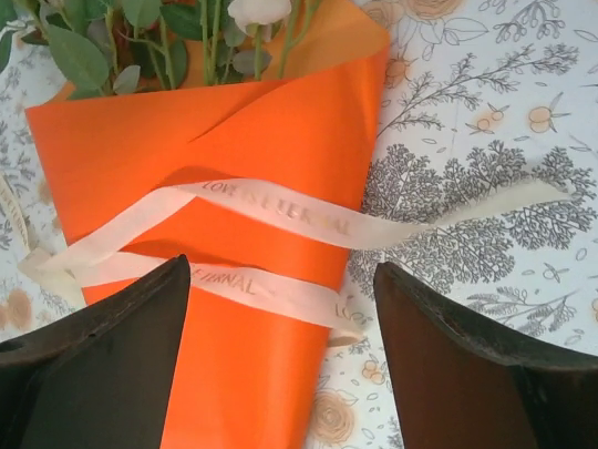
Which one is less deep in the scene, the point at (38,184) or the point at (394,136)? the point at (394,136)
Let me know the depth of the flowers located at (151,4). 31.3 cm
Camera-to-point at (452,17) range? 27.2 cm
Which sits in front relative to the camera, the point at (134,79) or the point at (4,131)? the point at (134,79)
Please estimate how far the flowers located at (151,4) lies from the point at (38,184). 24.4 cm
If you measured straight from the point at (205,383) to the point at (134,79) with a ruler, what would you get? 24.2 cm
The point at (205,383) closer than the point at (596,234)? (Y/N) N
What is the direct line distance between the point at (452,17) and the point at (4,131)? 46.4 cm
